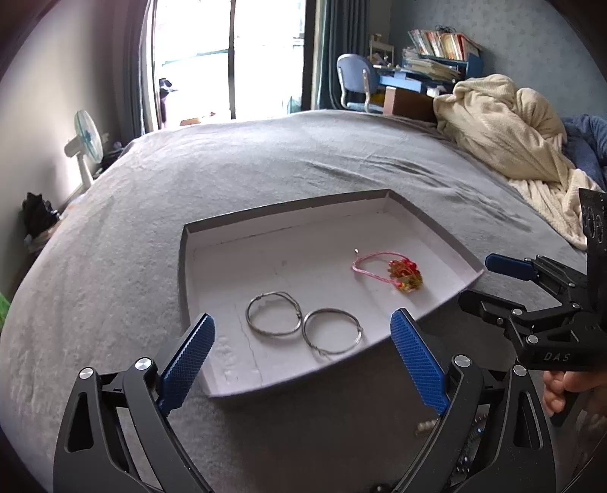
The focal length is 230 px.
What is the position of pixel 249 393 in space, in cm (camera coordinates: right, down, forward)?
(-3.1, 8.1, 11.3)

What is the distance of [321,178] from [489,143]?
0.842 m

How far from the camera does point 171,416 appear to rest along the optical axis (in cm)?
11.5

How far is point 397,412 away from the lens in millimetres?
131

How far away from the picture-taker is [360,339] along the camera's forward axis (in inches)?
7.14

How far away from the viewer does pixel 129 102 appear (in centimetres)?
138.2

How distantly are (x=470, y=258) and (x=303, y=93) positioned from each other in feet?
8.292

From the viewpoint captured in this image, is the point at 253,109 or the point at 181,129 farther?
the point at 253,109

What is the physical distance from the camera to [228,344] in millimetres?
169

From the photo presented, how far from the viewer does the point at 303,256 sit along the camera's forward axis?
25.7 centimetres

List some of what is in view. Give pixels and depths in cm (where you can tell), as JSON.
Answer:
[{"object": "grey bedcover", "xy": [266, 159], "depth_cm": 48.4}, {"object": "cream blanket", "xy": [505, 125]}, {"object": "pink cord bracelet", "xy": [366, 266]}, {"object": "shallow white tray", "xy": [213, 364], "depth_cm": 15.3}]

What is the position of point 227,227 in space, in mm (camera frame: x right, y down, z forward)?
(-88, -26, 258)

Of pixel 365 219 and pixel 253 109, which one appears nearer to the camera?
pixel 365 219

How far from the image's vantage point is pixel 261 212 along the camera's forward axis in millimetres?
268

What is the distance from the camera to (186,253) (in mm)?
216

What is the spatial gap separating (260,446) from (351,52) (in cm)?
260.7

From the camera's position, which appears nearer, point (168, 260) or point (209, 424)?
point (209, 424)

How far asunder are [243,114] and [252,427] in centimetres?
276.0
